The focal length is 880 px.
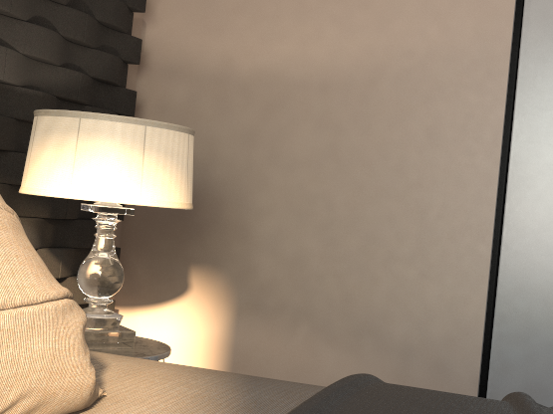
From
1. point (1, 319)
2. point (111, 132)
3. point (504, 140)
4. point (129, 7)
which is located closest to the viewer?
point (1, 319)

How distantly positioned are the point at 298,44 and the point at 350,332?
1.13 meters

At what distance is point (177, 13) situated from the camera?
11.7 ft

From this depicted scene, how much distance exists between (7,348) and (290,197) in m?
2.44

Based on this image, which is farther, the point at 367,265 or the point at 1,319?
the point at 367,265

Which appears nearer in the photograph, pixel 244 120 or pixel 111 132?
pixel 111 132

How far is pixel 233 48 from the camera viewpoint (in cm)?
350

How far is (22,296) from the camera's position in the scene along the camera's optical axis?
102cm

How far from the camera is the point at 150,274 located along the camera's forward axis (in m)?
3.58

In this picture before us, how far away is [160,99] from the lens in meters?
3.59

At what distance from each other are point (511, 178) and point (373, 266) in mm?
614

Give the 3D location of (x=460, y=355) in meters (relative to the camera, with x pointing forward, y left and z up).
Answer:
(3.16, -0.67, -0.55)

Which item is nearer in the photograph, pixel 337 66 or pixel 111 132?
pixel 111 132

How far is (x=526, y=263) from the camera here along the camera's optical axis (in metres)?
3.14

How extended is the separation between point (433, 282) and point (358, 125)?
66 centimetres

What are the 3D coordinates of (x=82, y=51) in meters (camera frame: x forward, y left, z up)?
(3.13, 0.66, 0.53)

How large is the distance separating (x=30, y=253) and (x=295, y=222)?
2.33m

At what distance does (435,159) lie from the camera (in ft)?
10.5

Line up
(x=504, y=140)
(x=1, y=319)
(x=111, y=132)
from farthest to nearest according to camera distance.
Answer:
(x=504, y=140) → (x=111, y=132) → (x=1, y=319)

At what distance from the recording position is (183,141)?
2.47 meters

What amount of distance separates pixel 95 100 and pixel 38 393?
2299 millimetres

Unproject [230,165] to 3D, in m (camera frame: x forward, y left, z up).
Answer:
(3.48, 0.17, 0.16)

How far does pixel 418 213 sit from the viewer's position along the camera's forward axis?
323cm
